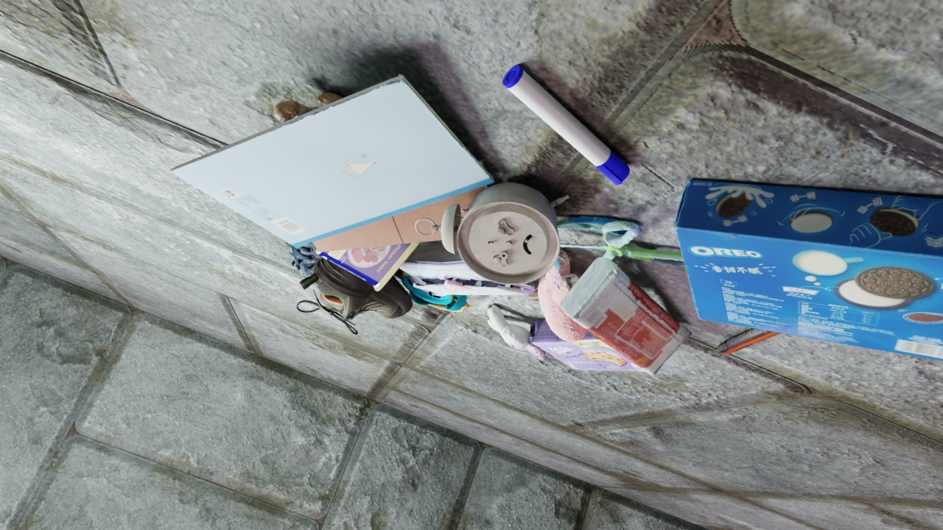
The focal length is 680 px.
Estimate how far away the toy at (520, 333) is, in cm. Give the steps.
Opposite edges: (486, 313), (546, 357)
Physical size ≈ 11.8 cm
Apparent size = √((546 - 486)² + (357 - 313)²) = 74 px
Depth = focal length · physical size / apparent size = 680 · 11.8 / 74 = 108.4 cm
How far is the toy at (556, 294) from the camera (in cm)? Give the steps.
Opposite edges: (560, 251), (575, 341)
Physical size ≈ 11.0 cm
Apparent size = √((575 - 560)² + (341 - 251)²) = 91 px
Depth = focal length · physical size / apparent size = 680 · 11.0 / 91 = 82.2 cm
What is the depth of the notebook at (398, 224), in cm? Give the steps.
Opposite edges: (315, 247), (481, 190)
Physical size ≈ 19.1 cm
Apparent size = √((481 - 315)² + (247 - 190)²) = 176 px
Depth = focal length · physical size / apparent size = 680 · 19.1 / 176 = 73.8 cm
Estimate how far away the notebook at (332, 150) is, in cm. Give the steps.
Opposite edges: (172, 171), (492, 183)
Physical size ≈ 31.0 cm
Apparent size = √((492 - 172)² + (183 - 171)²) = 320 px
Depth = focal length · physical size / apparent size = 680 · 31.0 / 320 = 65.9 cm
